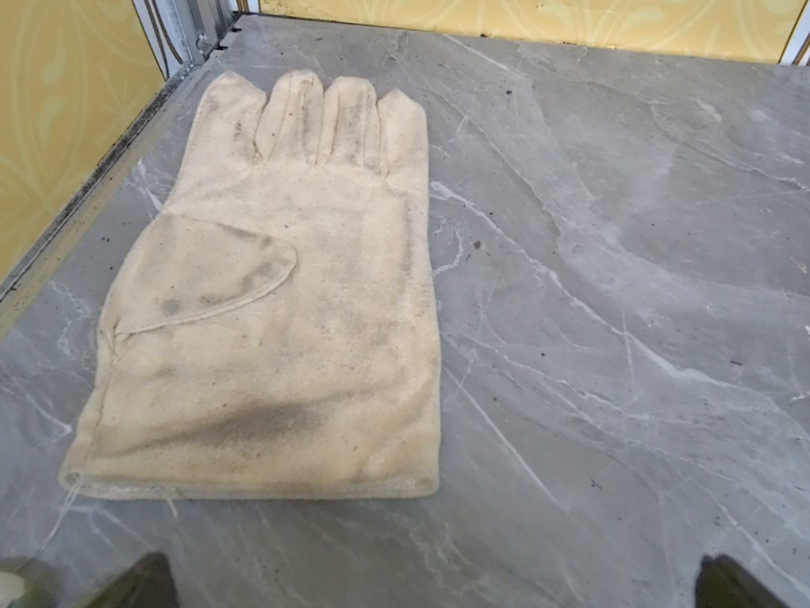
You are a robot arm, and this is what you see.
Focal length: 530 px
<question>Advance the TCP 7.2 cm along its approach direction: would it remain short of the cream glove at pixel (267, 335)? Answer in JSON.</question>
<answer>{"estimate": true}</answer>
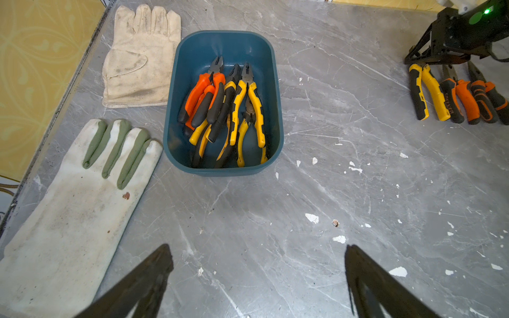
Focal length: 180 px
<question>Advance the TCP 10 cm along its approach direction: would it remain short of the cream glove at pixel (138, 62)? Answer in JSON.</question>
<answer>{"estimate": true}</answer>
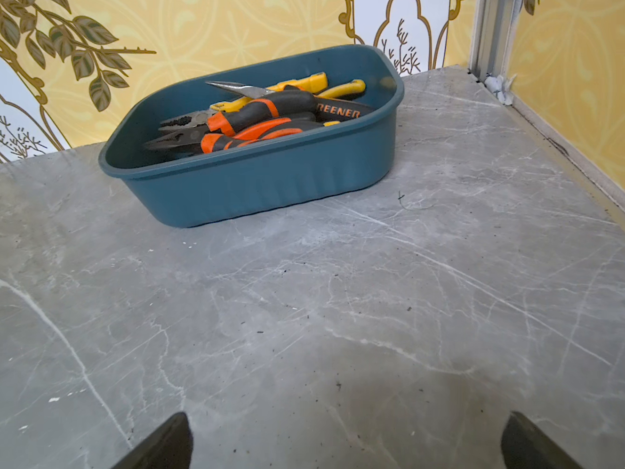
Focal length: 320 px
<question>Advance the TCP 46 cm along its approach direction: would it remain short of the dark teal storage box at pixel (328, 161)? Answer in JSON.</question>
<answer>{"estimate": false}</answer>
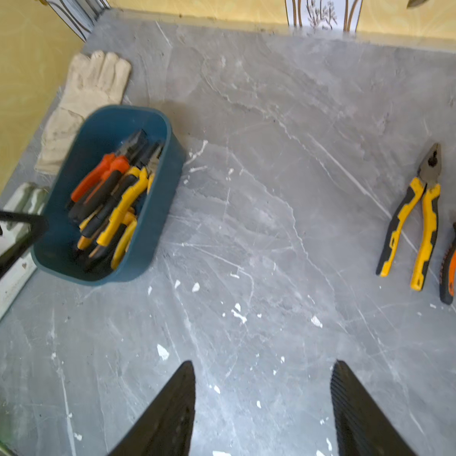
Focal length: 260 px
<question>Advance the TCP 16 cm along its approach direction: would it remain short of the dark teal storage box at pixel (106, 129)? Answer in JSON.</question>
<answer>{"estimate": true}</answer>
